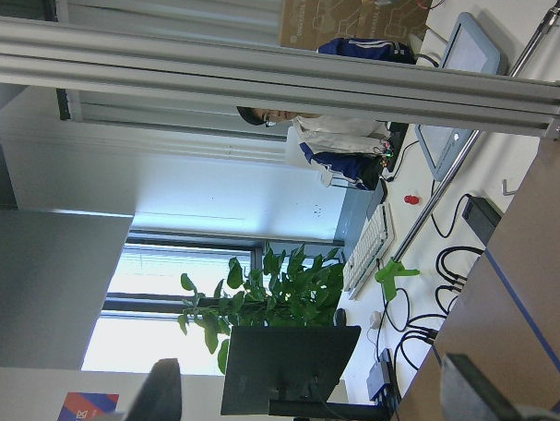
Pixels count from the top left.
Let me know the depth of point <57, 51>.
1: 283.7 cm
2: 81.7 cm
3: 43.8 cm
4: 152.2 cm
3: 43.8 cm

What is the distance between the camera and point <399, 174>?
1: 191.2 cm
2: 49.6 cm
3: 122.0 cm
4: 77.8 cm
3: 122.0 cm

How far off is point <550, 102> from whoever took this picture?
1: 104.9 cm
2: 50.0 cm
2: 50.0 cm

distance from camera to point <535, 114>?
1: 50.5 cm
2: 34.4 cm
3: 16.0 cm
4: 23.5 cm
1: 50.5 cm

Depth estimate for point <275, 68>, please.
1: 91.3 cm
2: 358.4 cm
3: 46.0 cm
4: 180.8 cm
3: 46.0 cm

What is the distance between point <160, 48> and point <399, 174>, measured point to point?
1: 90.9 cm
2: 156.7 cm
1: 90.9 cm

